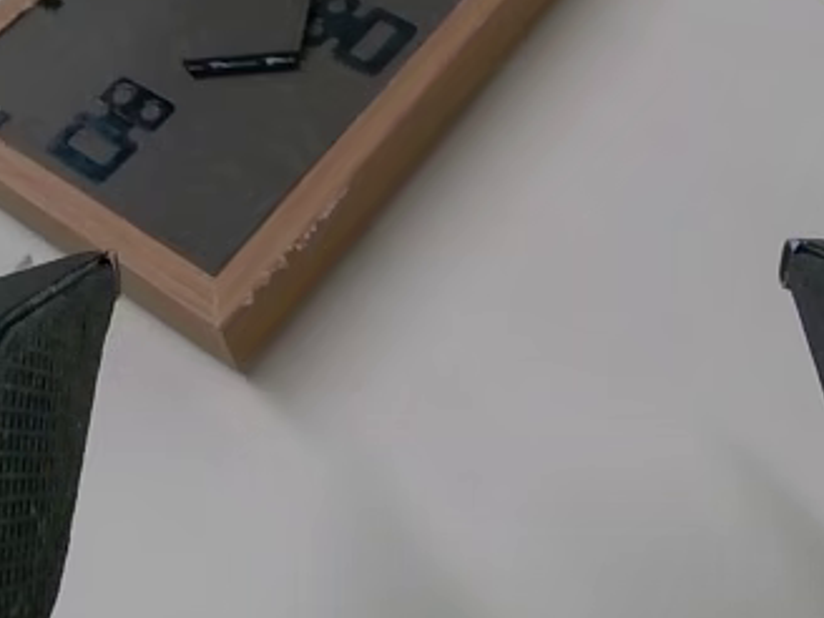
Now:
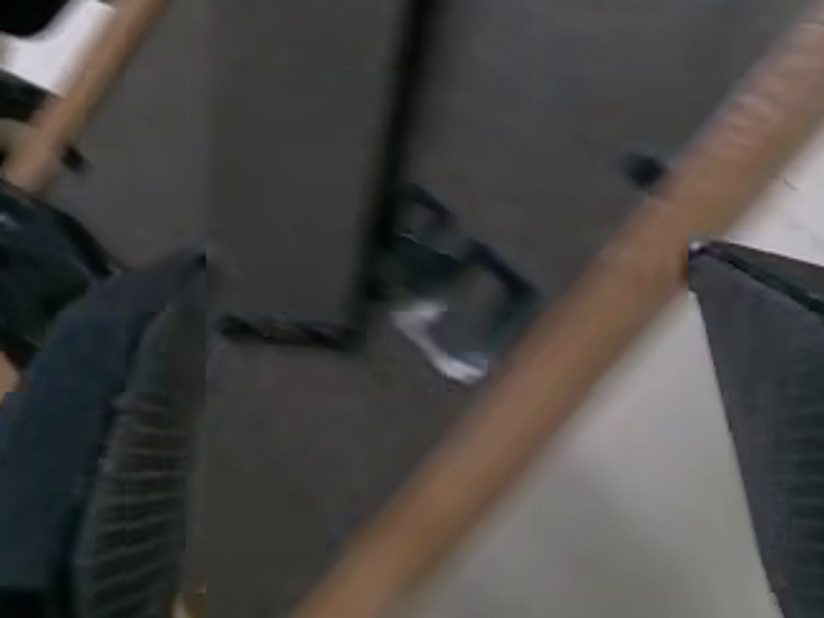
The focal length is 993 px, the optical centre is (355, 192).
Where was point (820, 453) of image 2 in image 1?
on the gripper
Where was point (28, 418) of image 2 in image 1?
on the gripper
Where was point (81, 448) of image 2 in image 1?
on the gripper
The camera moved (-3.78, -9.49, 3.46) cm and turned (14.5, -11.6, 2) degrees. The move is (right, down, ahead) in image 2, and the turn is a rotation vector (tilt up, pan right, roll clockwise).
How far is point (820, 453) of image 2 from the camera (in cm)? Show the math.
Same point in image 1: it moves with the camera, so can't triangulate
Depth ≈ 7.5 cm
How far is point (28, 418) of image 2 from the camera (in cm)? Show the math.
Same point in image 1: it moves with the camera, so can't triangulate
Depth ≈ 6.8 cm
